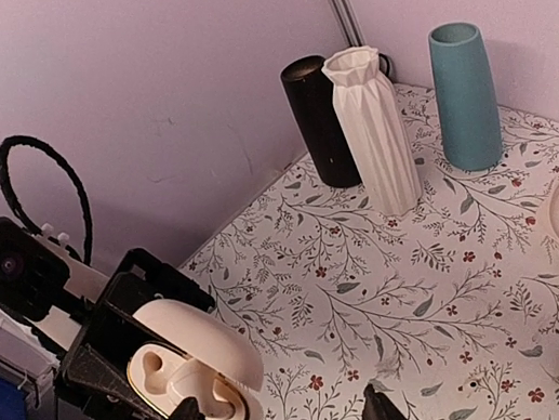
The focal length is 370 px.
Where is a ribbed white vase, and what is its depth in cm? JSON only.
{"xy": [364, 97], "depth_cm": 39.7}
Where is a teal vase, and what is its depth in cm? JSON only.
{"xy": [465, 92], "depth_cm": 41.7}
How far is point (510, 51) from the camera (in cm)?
48.2
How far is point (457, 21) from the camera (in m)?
0.52
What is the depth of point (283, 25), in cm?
66.5
